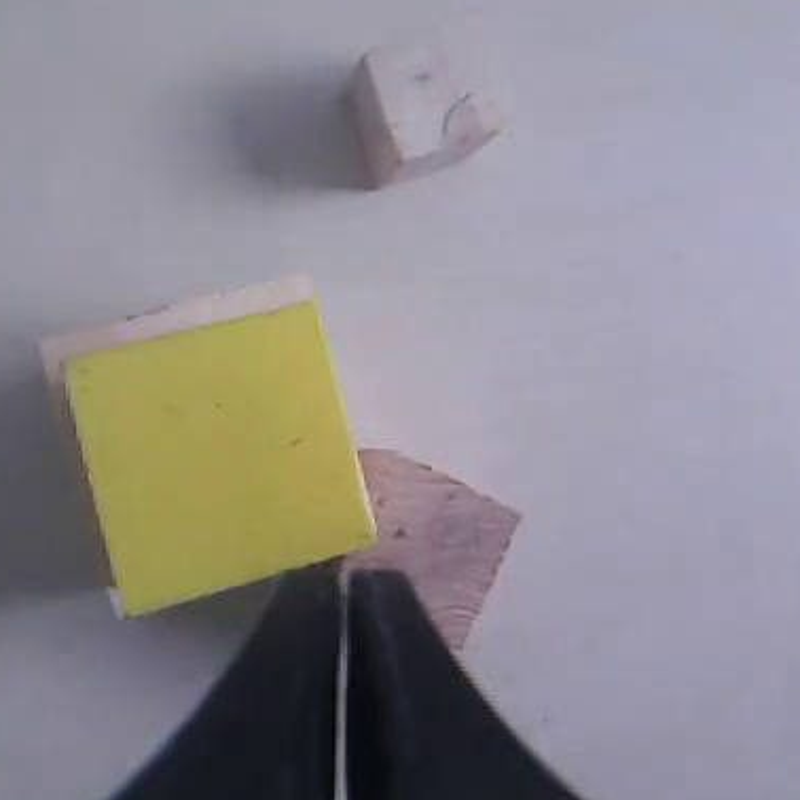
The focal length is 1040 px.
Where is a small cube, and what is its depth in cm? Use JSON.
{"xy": [424, 119], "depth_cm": 36.6}
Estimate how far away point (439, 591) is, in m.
0.341
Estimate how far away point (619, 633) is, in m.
0.403
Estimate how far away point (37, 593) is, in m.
0.364
